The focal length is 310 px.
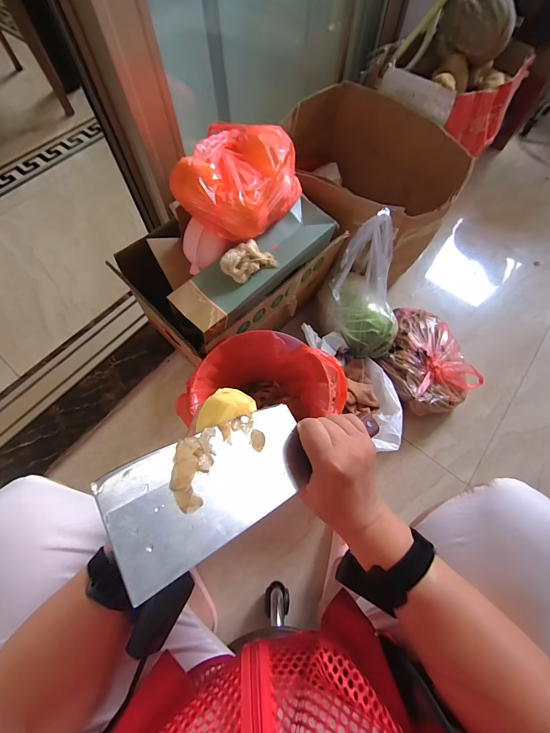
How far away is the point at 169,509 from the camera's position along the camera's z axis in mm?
219

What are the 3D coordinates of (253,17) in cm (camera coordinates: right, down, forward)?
(-5.5, -87.6, 76.6)

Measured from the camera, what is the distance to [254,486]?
0.865 feet

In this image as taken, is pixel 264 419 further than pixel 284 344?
No

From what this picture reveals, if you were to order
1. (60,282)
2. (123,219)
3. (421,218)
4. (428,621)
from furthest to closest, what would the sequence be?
(123,219)
(60,282)
(421,218)
(428,621)

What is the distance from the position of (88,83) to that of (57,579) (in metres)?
0.75

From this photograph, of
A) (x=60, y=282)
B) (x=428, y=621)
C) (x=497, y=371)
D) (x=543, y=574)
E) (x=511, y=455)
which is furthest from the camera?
(x=60, y=282)

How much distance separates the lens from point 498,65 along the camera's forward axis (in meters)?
0.89

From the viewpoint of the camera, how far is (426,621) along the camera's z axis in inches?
10.45

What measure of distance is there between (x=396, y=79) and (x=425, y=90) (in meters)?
0.09

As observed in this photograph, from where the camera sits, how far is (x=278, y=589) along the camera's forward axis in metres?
0.59

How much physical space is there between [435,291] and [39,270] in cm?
127.7

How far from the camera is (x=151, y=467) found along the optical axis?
22.9 cm

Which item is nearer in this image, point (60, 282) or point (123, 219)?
point (60, 282)

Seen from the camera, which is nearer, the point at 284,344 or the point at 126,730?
the point at 126,730

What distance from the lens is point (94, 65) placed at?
0.50 metres

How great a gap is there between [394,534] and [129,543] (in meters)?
0.23

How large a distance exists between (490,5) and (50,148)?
1.53 m

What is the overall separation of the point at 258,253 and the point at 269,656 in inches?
21.04

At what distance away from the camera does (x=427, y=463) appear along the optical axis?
763 mm

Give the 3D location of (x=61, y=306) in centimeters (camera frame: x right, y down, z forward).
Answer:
(-64.6, -18.1, 92.5)

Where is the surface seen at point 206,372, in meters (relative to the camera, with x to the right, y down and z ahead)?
(-0.131, 0.012, 0.579)

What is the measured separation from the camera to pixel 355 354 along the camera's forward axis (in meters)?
0.77
